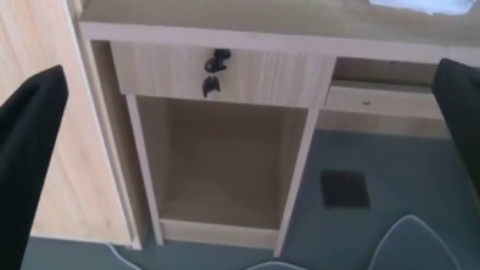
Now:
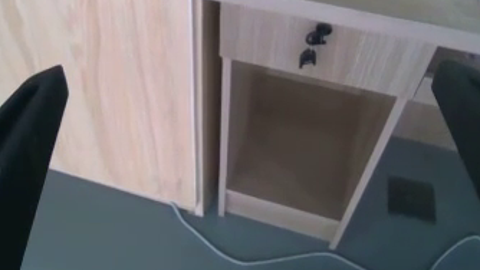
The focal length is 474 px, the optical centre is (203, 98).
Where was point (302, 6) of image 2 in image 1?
[195, 35]
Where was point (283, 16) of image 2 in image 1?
[178, 47]
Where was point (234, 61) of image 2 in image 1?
[138, 95]
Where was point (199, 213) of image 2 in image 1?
[136, 247]
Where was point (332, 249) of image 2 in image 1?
[276, 256]
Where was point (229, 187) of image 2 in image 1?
[162, 216]
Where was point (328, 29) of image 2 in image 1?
[226, 53]
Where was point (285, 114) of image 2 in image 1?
[209, 128]
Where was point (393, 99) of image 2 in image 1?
[305, 111]
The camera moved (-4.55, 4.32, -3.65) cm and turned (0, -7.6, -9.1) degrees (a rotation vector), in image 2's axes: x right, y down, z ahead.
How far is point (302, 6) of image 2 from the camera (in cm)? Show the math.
Match in image 1: (195, 35)
Lens distortion: small
Corrected for the turn = (195, 35) rotated by (0, 7.6, 9.1) degrees = (268, 39)
Disparity in x = 268 − 302 = -34 px
Pixels from centre = 268 − 203 = 65 px
Depth = (focal length × move right − pixels from centre × move ahead) ÷ disparity = (474 × (-4.55) − 65 × (-3.65)) ÷ (-34) = (-2156.7 − (-237.25)) ÷ (-34) = -1919.45 ÷ (-34) = 56.5 cm
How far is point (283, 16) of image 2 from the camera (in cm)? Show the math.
Match in image 1: (178, 47)
Lens distortion: small
Corrected for the turn = (178, 47) rotated by (0, 7.6, 9.1) degrees = (249, 49)
Disparity in x = 249 − 283 = -34 px
Pixels from centre = 249 − 203 = 46 px
Depth = (focal length × move right − pixels from centre × move ahead) ÷ disparity = (474 × (-4.55) − 46 × (-3.65)) ÷ (-34) = (-2156.7 − (-167.9)) ÷ (-34) = -1988.8 ÷ (-34) = 58.5 cm
